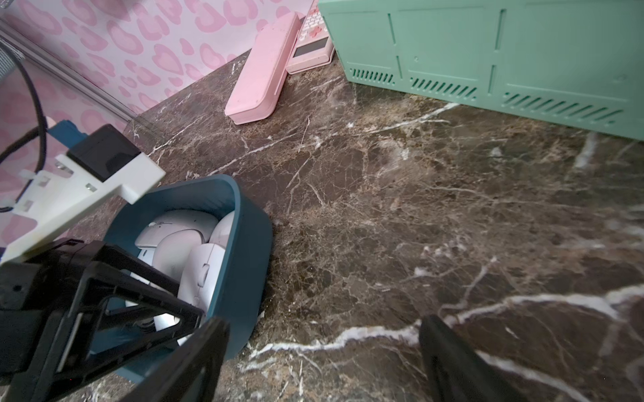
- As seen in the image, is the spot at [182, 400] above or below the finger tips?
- In the image, the spot at [182, 400] is below the finger tips.
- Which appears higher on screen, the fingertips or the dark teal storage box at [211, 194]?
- In the photo, the dark teal storage box at [211, 194] appears higher than the fingertips.
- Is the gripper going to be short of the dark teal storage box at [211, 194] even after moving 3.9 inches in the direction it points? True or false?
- True.
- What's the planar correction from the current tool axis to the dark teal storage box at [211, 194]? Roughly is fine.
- Left 5 inches / down 1 inch.
